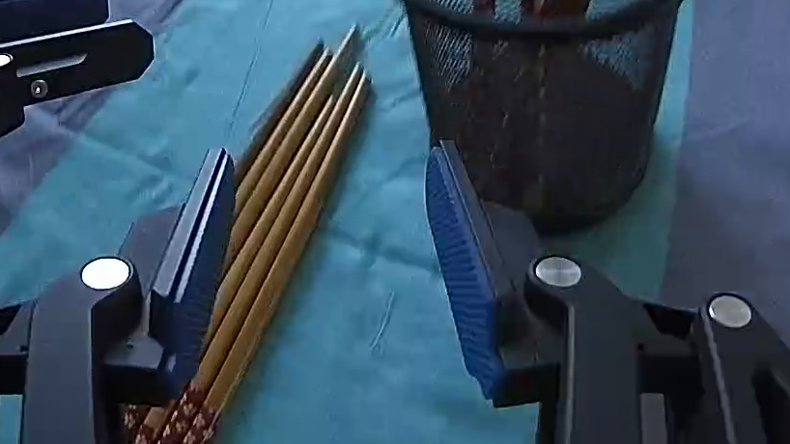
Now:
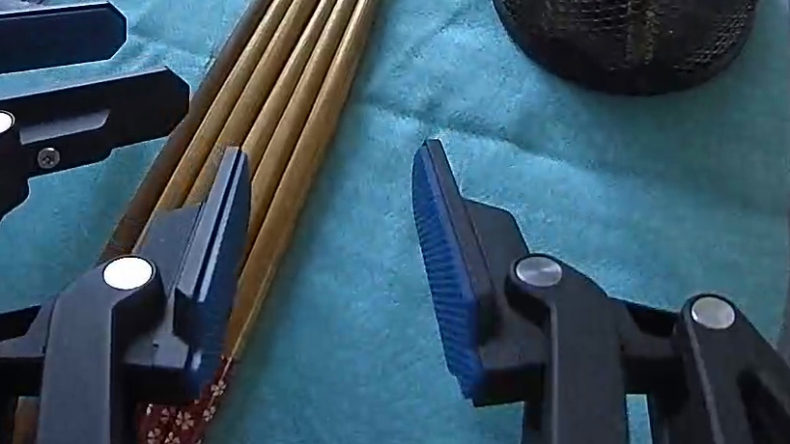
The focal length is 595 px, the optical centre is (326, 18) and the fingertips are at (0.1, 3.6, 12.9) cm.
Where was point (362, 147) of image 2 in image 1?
[321, 270]
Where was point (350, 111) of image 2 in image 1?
[314, 240]
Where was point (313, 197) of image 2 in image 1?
[282, 306]
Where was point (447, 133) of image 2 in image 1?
[384, 261]
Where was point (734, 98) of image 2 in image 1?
[620, 241]
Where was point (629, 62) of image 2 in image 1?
[527, 211]
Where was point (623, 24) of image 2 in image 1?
[524, 181]
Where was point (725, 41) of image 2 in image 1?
[614, 193]
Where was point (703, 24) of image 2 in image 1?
[595, 180]
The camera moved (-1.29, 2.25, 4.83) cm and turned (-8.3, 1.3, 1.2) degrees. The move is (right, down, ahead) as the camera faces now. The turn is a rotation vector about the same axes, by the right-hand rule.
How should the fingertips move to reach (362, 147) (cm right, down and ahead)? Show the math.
In image 1: (321, 270)
Lens distortion: large, but it has little effect on this depth
Without the rotation = (321, 270) rotated by (8.3, -1.3, -1.2) degrees = (312, 174)
Parallax in x = 312 - 362 = -50 px
Pixels from centre = 312 - 326 = -14 px
Depth = (focal length * move right - pixels from centre * move ahead) / parallax = (595 * (-1.29) - (-14) * 4.83) / (-50) = (-767.55 - (-67.62)) / (-50) = -699.93 / (-50) = 14.0 cm
Right of the camera = (x - centre x) * depth / focal length = (362 - 326) * 14.0 / 595 = 0.8 cm
Down from the camera = (y - centre y) * depth / focal length = (147 - 18) * 14.0 / 595 = 3.0 cm
From the fingertips = (right, down, depth) - fingertips = (0.8, 3.0, 14.0) - (0.1, 3.6, 12.9) = (0.7, -0.6, 1.1) cm
Between the fingers? maybe
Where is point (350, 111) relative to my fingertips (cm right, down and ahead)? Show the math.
In image 1: (314, 240)
Lens distortion: small
Without the rotation = (314, 240) rotated by (8.3, -1.3, -1.2) degrees = (305, 147)
Parallax in x = 305 - 350 = -45 px
Pixels from centre = 305 - 326 = -21 px
Depth = (focal length * move right - pixels from centre * move ahead) / parallax = (595 * (-1.29) - (-21) * 4.83) / (-45) = (-767.55 - (-101.43)) / (-45) = -666.12 / (-45) = 14.8 cm
Right of the camera = (x - centre x) * depth / focal length = (350 - 326) * 14.8 / 595 = 0.6 cm
Down from the camera = (y - centre y) * depth / focal length = (111 - 18) * 14.8 / 595 = 2.3 cm
From the fingertips = (right, down, depth) - fingertips = (0.6, 2.3, 14.8) - (0.1, 3.6, 12.9) = (0.5, -1.3, 1.9) cm
Between the fingers? no
